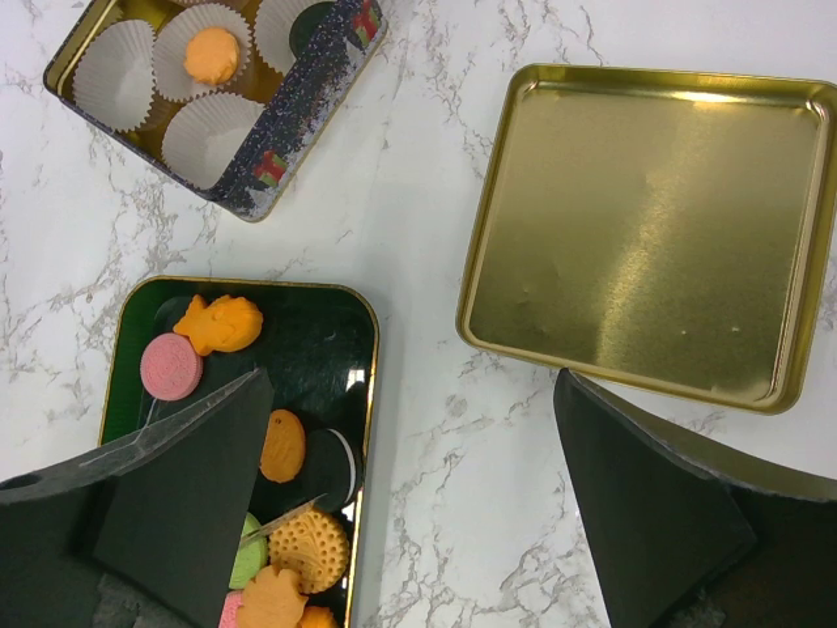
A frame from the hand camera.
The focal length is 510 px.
(1) Which side of the frame, right or left, is free of the pink cookie located at [170, 365]?
A: right
B: left
Solution: A
(2) If the pink cookie located at [170, 365] slid straight away from the gripper, which way would it move across this image, right or left?
A: right
B: left
Solution: B
